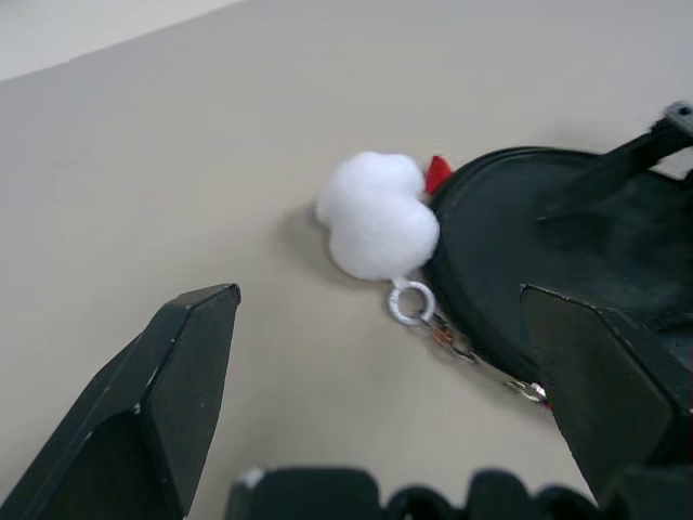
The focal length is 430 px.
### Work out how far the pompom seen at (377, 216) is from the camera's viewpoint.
0.191 m.

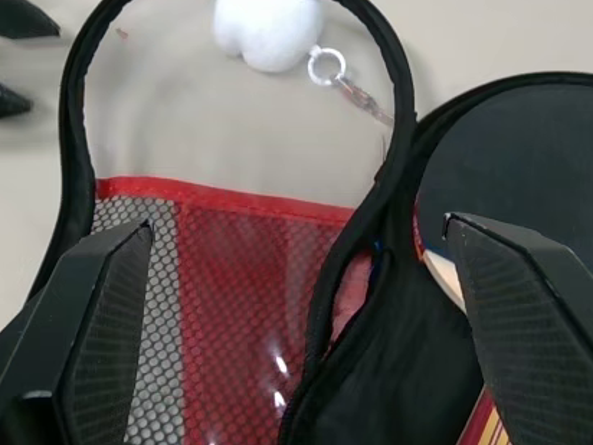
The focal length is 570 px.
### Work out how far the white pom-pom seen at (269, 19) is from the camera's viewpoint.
0.300 m.

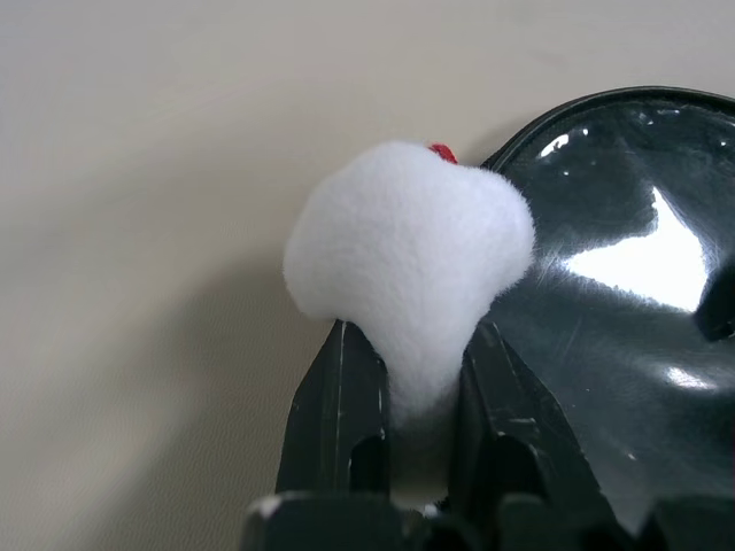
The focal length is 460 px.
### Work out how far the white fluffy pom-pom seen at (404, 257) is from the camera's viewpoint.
0.069 m.

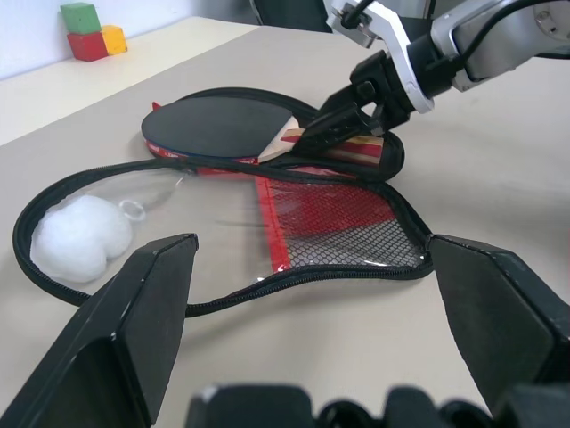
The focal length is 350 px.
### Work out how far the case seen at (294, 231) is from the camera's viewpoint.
0.251 m.

